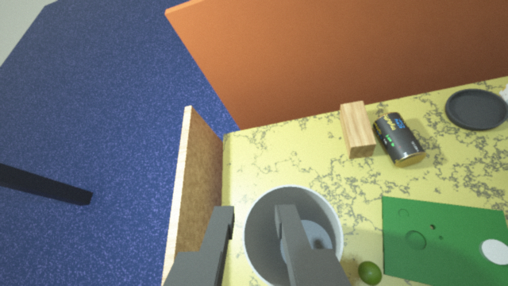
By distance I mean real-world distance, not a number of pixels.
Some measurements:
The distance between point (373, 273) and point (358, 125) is 315 mm.
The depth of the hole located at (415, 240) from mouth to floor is 10 mm.
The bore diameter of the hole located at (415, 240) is 37 mm.
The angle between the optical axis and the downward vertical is 33 deg.
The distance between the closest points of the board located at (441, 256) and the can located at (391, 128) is 71 mm.
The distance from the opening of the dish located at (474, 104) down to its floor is 17 mm.
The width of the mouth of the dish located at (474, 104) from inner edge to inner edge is 106 mm.
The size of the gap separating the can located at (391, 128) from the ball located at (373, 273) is 217 mm.
